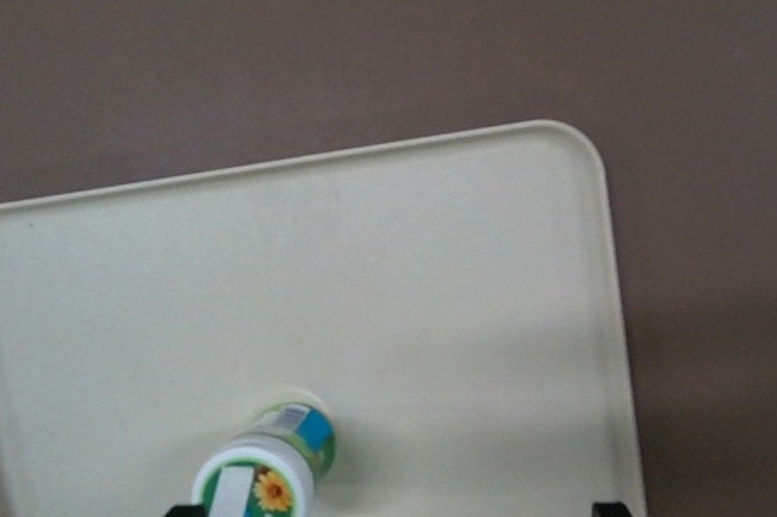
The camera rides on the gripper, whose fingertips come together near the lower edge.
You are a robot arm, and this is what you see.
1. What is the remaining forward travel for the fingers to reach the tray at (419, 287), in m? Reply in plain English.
Something like 0.227 m.
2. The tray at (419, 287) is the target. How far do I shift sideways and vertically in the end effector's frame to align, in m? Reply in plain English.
Move the gripper 0.005 m to the left and 0.023 m up.
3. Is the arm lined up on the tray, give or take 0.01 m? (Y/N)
N.
